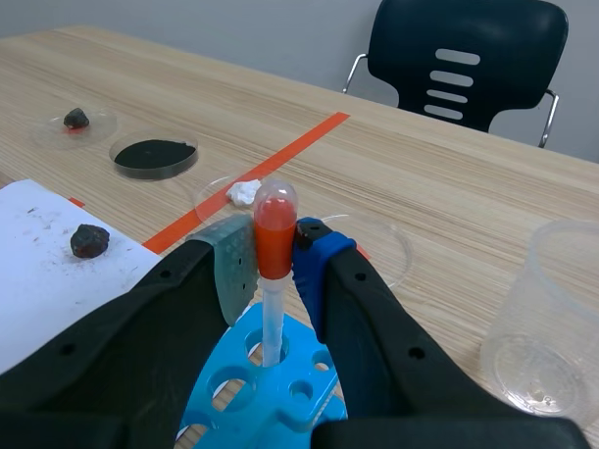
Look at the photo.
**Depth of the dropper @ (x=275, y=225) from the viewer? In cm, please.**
11.3 centimeters

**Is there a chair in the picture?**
Yes, there is.

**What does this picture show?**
A gripper holds a clear, thin-stemmed tube with an orange-red upper part over a blue rack on a wooden table, with shallow dishes, dark lumps, white paper and a clear cup around it.

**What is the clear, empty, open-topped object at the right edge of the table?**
A plastic cup

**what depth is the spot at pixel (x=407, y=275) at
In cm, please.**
29.2 centimeters

